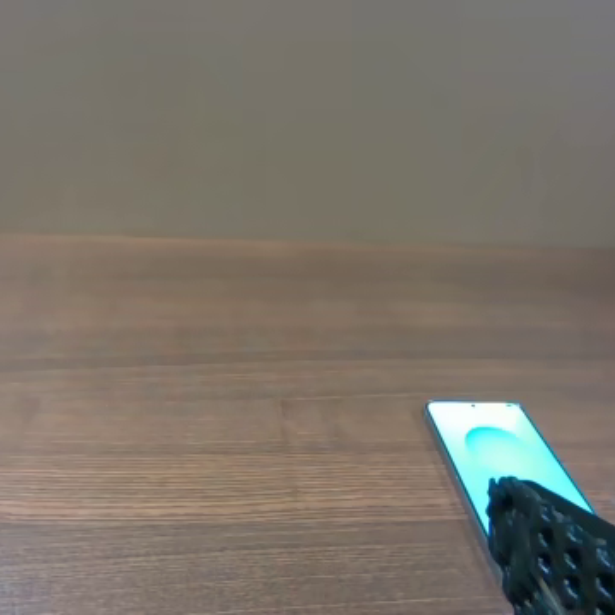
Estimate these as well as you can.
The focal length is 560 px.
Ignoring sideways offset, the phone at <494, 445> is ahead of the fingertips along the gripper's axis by 21.0 cm.
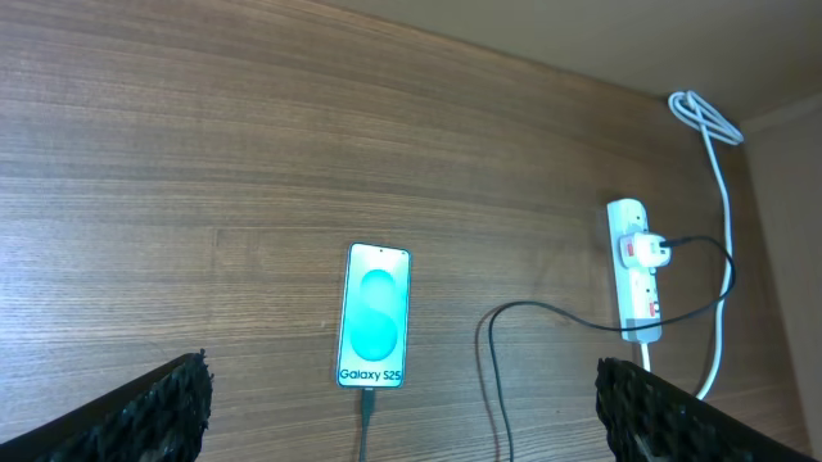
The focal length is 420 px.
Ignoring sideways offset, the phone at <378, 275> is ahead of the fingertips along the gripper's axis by 31.0 cm.
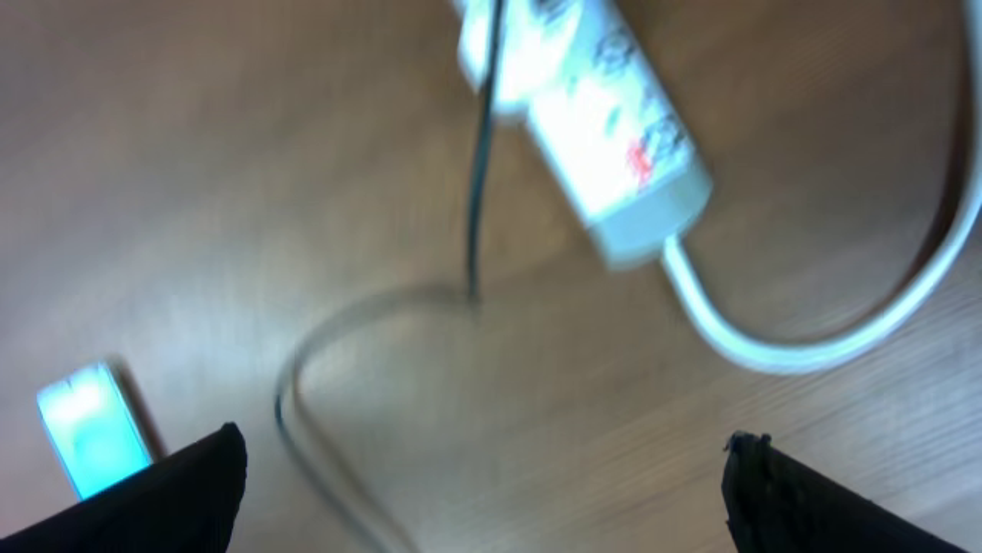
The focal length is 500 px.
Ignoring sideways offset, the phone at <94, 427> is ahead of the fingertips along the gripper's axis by 19.6 cm.
